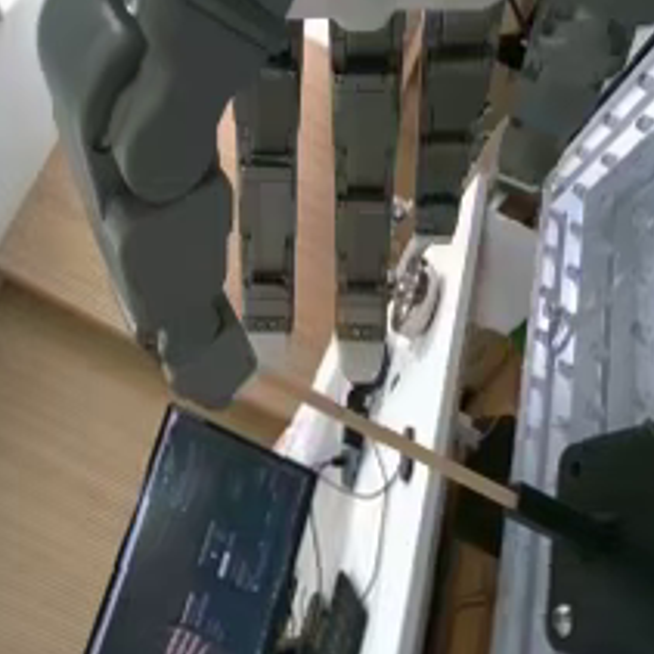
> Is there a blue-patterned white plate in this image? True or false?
False
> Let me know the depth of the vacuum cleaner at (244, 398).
No vacuum cleaner in view, so I can't say.
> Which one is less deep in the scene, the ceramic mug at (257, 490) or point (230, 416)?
I'd need a view that shows the ceramic mug, and this one doesn't.
> Point to a monitor, then give the depth in m.
(199, 537), 0.823 metres
> Could you estimate how far point (562, 296) is from the camera?
0.265 metres
> Give the pixel coordinates of a white desk.
(398, 553)
